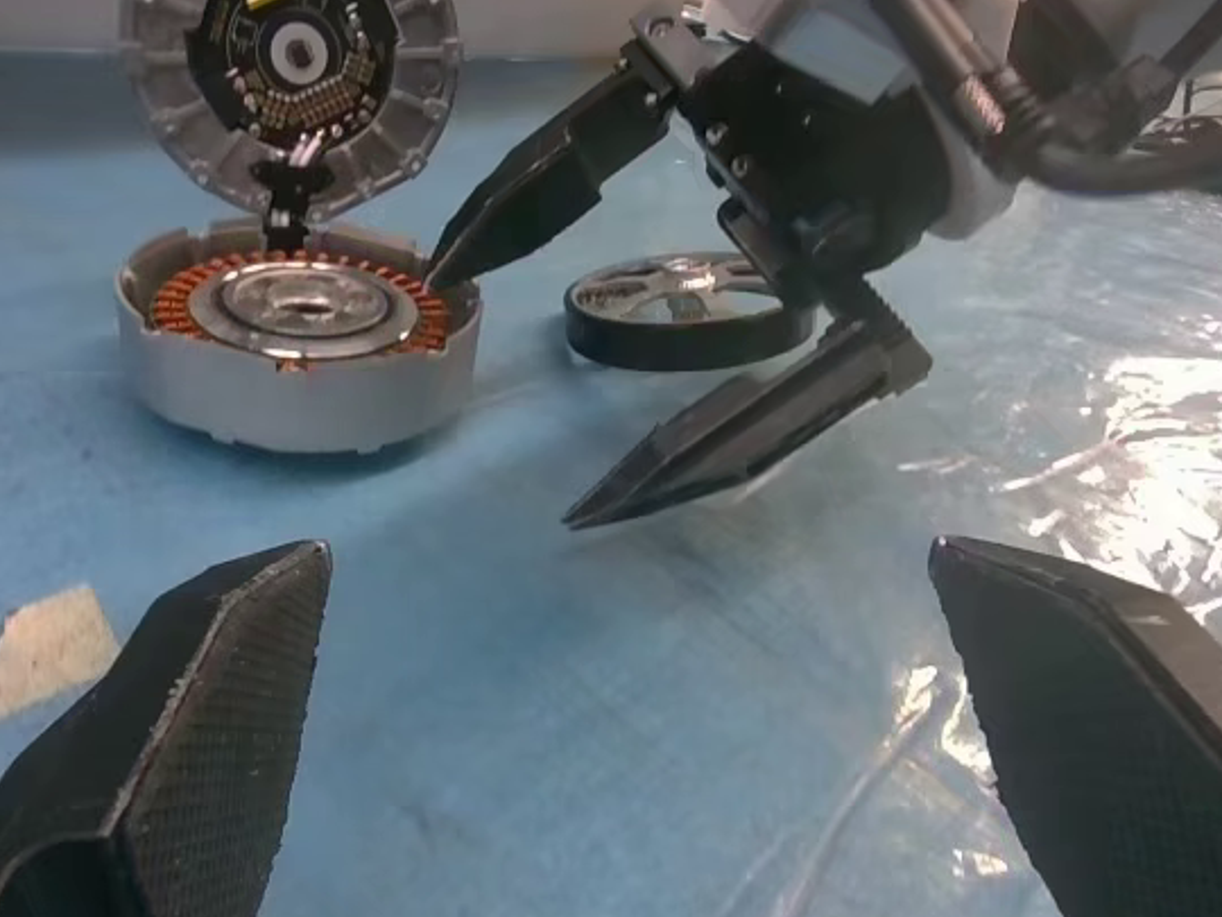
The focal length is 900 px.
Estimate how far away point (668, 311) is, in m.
0.283
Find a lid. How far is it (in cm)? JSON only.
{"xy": [311, 48], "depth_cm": 24.6}
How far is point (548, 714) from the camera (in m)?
0.170
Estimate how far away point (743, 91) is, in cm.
19.7
